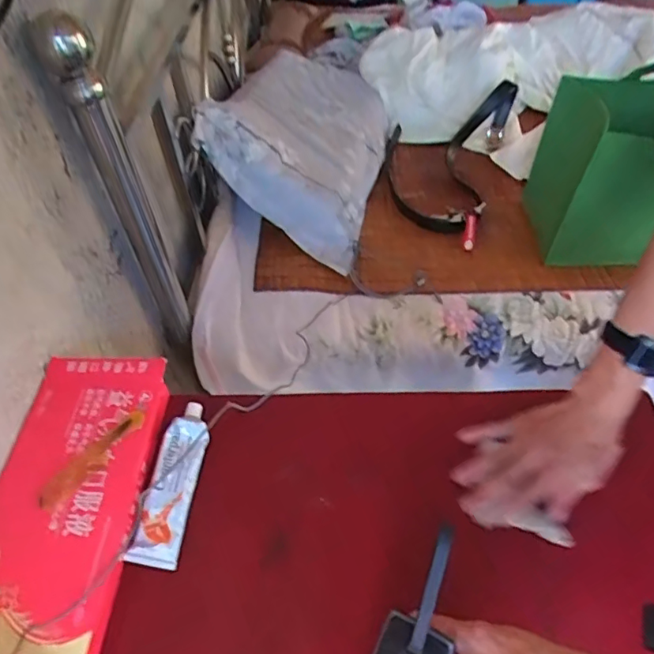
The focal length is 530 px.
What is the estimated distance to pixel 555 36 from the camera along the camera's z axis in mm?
1352

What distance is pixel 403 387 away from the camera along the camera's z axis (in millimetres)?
1018

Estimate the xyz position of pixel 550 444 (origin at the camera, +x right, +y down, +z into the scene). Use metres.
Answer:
(0.235, 0.123, 0.559)

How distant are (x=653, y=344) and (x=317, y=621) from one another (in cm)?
42.7

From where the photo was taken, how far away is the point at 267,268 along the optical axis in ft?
3.54

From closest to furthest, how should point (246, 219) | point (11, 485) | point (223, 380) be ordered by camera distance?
1. point (11, 485)
2. point (223, 380)
3. point (246, 219)

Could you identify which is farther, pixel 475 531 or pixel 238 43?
pixel 238 43

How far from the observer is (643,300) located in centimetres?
51.8

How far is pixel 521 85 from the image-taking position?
134.0cm

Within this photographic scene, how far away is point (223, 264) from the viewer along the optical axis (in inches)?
42.80

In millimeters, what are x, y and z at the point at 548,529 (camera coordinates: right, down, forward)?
(224, 205, 539)

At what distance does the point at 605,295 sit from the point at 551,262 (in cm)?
11.5

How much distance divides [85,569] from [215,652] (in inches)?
5.84

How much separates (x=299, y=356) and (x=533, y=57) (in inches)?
38.86

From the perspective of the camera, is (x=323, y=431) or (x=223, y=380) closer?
(x=323, y=431)

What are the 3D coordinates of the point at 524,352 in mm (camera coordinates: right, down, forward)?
(362, 47, 976)

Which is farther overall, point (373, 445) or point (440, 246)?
point (440, 246)

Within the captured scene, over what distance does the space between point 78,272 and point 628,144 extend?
0.86 metres

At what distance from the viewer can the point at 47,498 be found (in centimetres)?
55.8

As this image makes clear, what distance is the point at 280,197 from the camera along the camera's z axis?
1.08 meters

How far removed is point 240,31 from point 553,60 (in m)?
0.86

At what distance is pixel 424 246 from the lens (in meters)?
1.10

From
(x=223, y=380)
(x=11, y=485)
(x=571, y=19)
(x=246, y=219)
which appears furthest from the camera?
(x=571, y=19)
